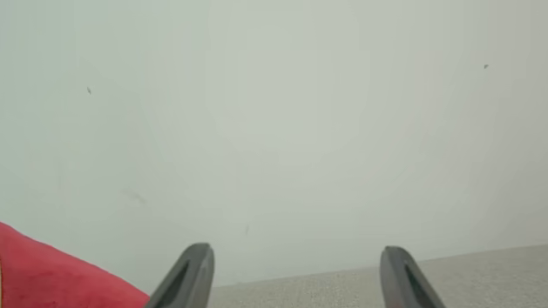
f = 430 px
Prompt: Where along the depth axis is the point at (151,234), counting from the camera?
Response: Maybe 667 mm.

Prompt: Give the depth of the point at (72,32) relative to the camera.
Response: Roughly 612 mm.

Prompt: the depth at the point at (542,210)?
Response: 623 mm.

